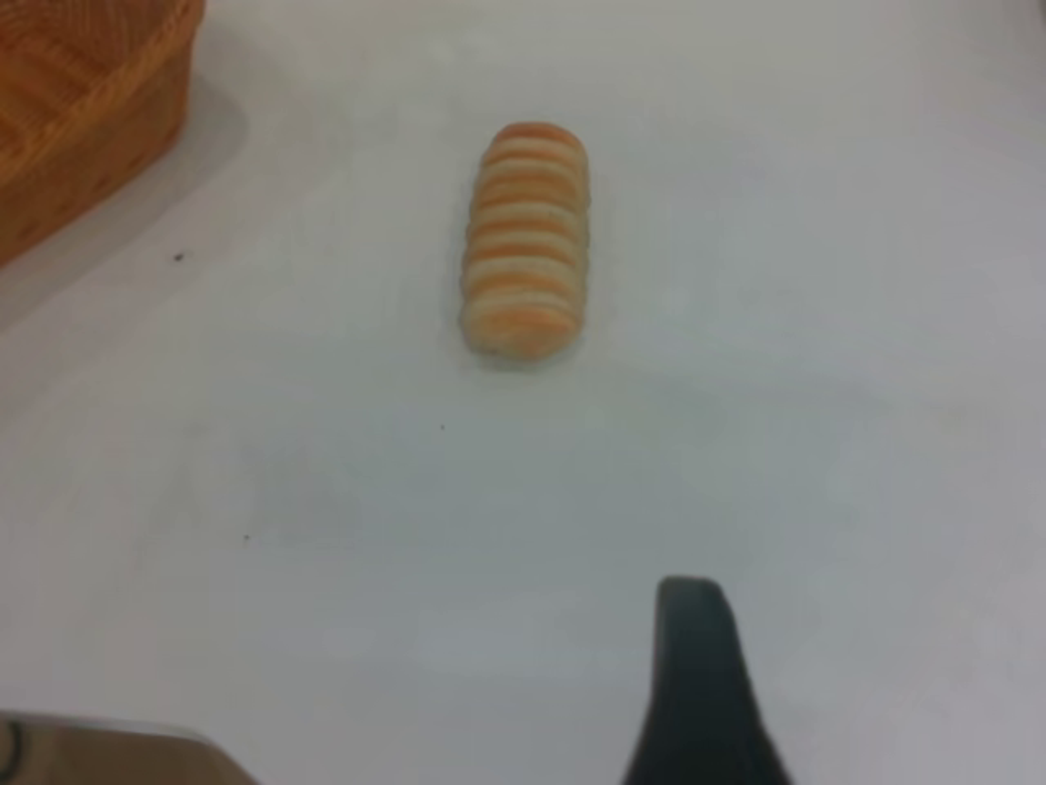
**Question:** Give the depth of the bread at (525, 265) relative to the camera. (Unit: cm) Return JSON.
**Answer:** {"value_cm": 48.1}

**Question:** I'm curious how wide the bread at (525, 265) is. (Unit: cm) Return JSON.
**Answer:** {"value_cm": 6.1}

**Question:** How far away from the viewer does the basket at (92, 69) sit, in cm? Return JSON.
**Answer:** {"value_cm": 57.7}

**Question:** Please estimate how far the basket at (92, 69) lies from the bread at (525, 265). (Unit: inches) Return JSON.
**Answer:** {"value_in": 11.6}

